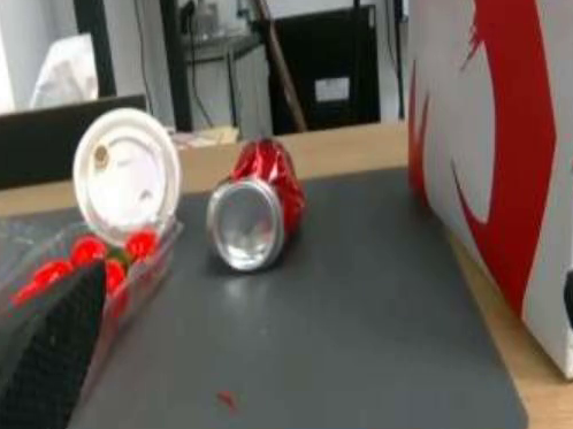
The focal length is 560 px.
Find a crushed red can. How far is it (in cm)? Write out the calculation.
Location: (256, 211)
Opposite edges: (222, 183), (295, 231)
Size in the image = √((295 - 222)² + (231 - 183)²) = 87 px
Actual size ≈ 6.6 cm
Distance from the camera = focal length × actual size / size in the image = 560 × 6.6 / 87 = 42.5 cm
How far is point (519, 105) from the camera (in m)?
0.271
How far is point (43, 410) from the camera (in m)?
0.095
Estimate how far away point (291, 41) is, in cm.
272.9
